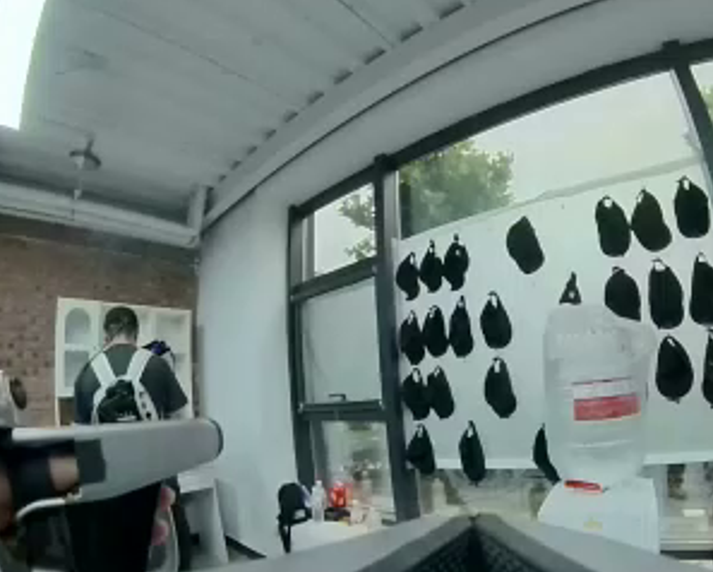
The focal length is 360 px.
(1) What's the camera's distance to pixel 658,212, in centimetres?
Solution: 110.2 cm from the camera.
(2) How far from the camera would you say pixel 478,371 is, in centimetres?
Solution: It's roughly 160.3 cm from the lens.
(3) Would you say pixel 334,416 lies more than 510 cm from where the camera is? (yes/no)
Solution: no
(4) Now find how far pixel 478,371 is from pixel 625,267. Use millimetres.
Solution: Close to 818 mm.
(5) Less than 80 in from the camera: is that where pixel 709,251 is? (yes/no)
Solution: yes
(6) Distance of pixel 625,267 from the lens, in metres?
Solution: Pixel 625,267 sits about 1.174 m away.
